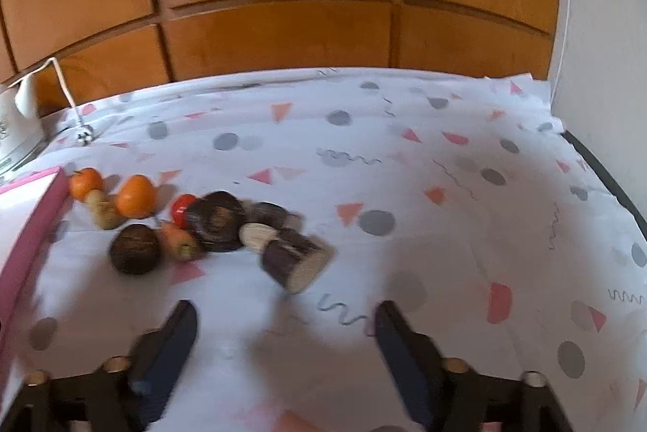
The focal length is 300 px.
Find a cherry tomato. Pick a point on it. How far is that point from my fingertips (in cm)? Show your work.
Where the fingertips would meet: at (287, 305), depth ≈ 12.9 cm
Cherry tomato: at (181, 204), depth ≈ 23.5 cm
Forward = object depth - fingertip depth = 23.5 - 12.9 = 10.6 cm
Right of the fingertips ≈ -8.5 cm
Down from the fingertips ≈ -5.1 cm
Straight-line distance = √(forward² + right² + down²) = √(10.6² + (-8.5)² + (-5.1)²) = 14.5 cm
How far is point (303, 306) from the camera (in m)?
0.18
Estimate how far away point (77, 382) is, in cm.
6.2
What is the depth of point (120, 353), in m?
0.16
